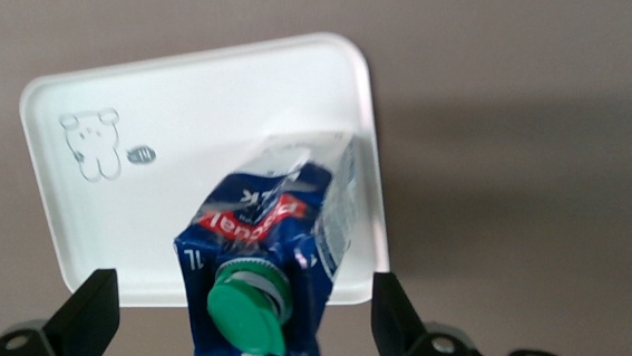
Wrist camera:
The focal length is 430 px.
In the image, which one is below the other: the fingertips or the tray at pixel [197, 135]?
The fingertips
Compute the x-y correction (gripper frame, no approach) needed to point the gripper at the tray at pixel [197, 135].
54 mm left and 29 mm up
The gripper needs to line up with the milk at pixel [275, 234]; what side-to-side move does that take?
10 mm right
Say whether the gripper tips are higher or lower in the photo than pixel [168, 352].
Higher
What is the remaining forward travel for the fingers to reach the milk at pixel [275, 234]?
21 mm
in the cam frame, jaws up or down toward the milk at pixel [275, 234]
Up
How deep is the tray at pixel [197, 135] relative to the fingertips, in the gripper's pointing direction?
201 mm
